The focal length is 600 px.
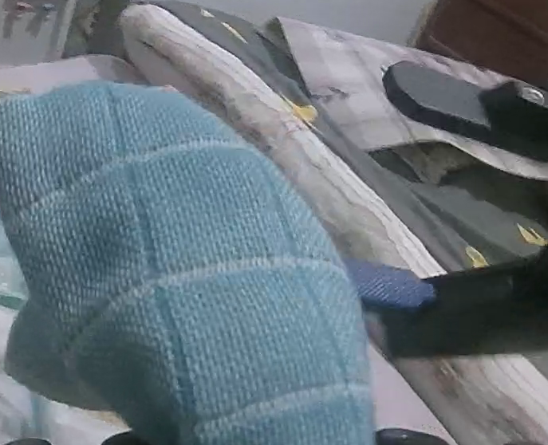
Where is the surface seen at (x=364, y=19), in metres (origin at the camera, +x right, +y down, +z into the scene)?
(0.420, -0.962, 2.710)

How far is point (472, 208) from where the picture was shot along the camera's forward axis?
63.3 cm

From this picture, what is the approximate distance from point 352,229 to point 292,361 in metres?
0.36

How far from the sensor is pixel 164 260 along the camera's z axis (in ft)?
0.29

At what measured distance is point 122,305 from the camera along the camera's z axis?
0.09 m

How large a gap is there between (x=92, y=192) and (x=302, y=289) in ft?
0.12

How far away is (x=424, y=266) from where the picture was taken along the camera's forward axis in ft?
1.41

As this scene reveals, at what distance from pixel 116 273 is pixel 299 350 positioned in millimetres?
30

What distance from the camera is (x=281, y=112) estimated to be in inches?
20.50

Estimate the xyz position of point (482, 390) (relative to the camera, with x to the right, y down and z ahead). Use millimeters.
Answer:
(141, 112, 378)

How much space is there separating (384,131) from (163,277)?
56.4 centimetres

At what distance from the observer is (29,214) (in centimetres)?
9.0

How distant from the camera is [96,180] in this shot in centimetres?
9.2

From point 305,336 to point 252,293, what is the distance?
10 mm

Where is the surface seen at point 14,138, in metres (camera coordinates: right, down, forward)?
(-0.042, -0.014, 0.091)

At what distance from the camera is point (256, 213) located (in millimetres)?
97

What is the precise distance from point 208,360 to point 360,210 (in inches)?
14.75

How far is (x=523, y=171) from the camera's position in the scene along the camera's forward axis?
0.69m
